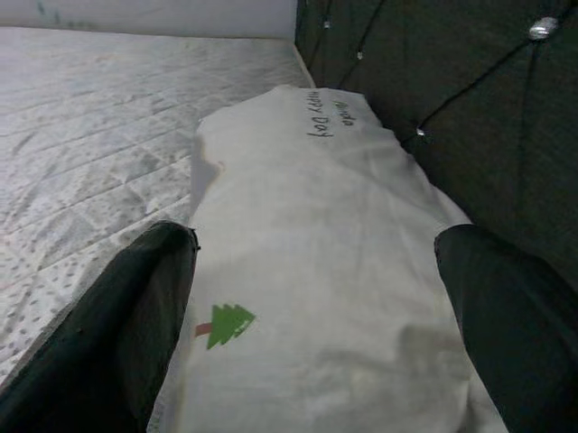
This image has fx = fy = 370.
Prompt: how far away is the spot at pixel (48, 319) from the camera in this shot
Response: 449 millimetres

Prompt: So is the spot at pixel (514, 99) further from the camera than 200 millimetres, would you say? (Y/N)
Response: Y

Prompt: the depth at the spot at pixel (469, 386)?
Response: 280 millimetres

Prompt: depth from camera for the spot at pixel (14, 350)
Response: 418 millimetres

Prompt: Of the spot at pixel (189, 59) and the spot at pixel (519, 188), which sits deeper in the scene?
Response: The spot at pixel (189, 59)

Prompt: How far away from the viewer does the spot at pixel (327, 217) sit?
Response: 364 millimetres

